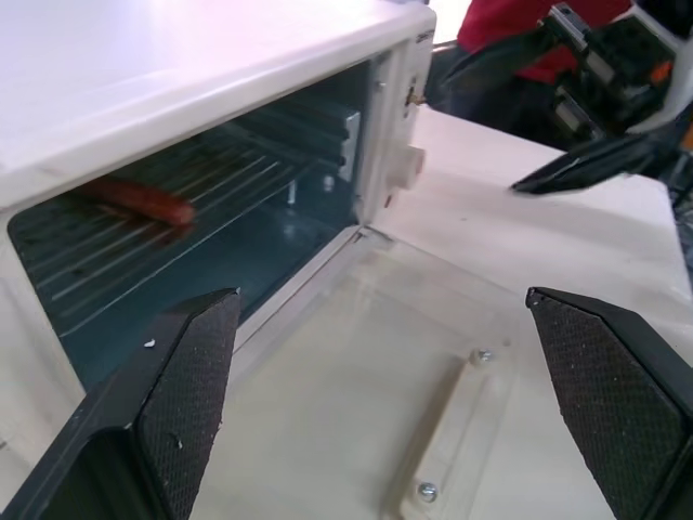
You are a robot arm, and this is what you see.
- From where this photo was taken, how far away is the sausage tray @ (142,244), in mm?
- About 257 mm
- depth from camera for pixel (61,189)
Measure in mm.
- About 113 mm
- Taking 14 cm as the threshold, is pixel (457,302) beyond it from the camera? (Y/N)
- Y
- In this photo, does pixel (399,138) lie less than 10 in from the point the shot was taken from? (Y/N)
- N
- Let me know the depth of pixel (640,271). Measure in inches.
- About 16 in
